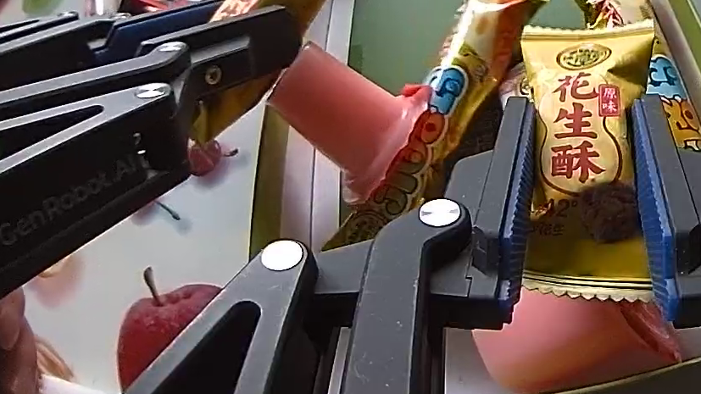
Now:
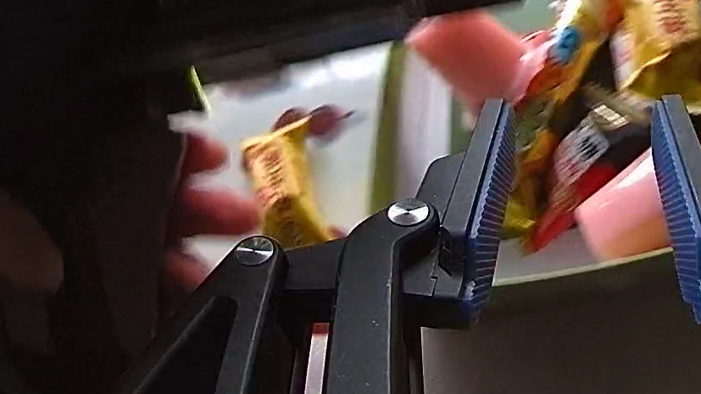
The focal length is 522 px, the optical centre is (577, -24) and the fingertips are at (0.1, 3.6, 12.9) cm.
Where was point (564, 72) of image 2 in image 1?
[441, 125]
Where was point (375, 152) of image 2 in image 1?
[254, 202]
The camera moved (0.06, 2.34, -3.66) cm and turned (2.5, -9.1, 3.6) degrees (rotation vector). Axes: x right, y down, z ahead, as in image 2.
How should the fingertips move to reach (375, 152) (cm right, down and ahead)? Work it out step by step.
In image 1: (254, 202)
Lens distortion: too large to triangulate
Depth ≈ 16.5 cm
Right of the camera ≈ -7.0 cm
Down from the camera ≈ 6.1 cm
Offset = (right, down, depth) - fingertips = (-7.0, 6.1, 16.5) - (0.1, 3.6, 12.9) = (-7.1, 2.5, 3.6) cm
Would closing now pinch that exact spot? no
